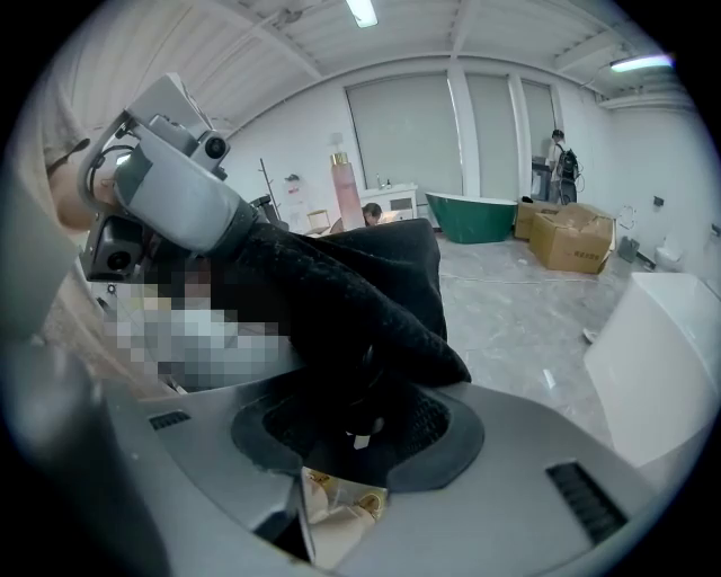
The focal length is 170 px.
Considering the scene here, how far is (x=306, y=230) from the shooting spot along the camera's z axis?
2.892m

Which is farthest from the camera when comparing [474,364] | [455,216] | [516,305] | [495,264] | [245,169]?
[245,169]

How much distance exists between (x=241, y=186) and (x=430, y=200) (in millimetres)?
3640

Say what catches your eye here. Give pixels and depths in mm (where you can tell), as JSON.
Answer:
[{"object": "green tub", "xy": [480, 213], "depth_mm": 1753}, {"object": "bag", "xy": [361, 292]}]

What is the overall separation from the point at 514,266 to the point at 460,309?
98.4 cm

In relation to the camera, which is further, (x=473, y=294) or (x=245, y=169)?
(x=245, y=169)

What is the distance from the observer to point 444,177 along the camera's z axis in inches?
89.37

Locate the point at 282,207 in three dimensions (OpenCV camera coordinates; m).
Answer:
(-1.489, -1.484, 2.978)

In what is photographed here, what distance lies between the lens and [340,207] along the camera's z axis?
0.369 m

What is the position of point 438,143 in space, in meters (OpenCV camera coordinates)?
(1.205, -2.143, 2.018)

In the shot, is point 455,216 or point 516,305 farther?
point 455,216

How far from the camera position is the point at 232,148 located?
2436 millimetres

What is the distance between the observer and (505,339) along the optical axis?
841 millimetres

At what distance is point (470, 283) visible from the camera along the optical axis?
4.524 ft

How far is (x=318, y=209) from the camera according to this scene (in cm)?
288.7

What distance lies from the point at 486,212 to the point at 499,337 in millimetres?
1635

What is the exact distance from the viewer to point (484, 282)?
52.61 inches

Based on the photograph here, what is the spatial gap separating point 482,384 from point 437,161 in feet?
9.493
